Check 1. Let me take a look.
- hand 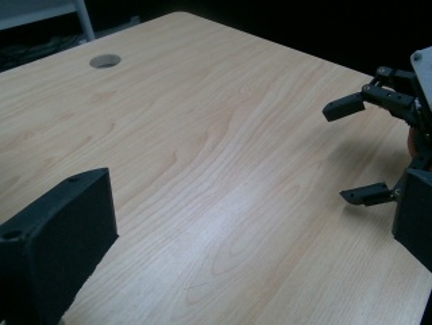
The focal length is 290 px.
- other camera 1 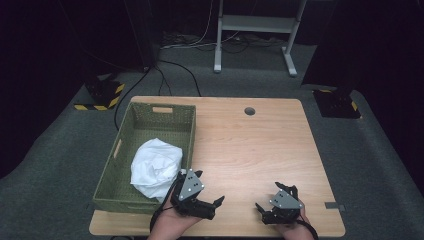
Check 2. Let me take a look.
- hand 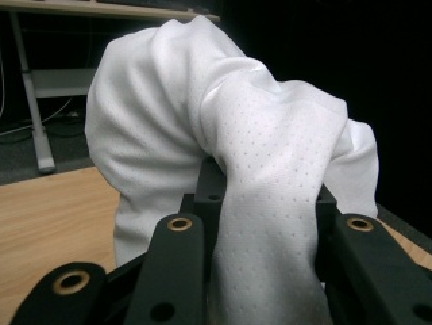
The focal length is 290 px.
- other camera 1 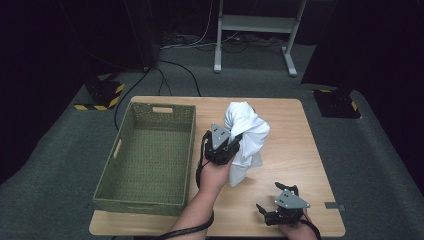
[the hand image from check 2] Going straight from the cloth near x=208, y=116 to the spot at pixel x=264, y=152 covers 2 centimeters.
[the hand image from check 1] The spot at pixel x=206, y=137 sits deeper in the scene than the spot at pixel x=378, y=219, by 8 centimeters.
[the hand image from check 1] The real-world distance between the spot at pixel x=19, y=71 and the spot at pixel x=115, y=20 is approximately 204 centimeters.
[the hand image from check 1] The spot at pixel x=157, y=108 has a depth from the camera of 39 centimeters.
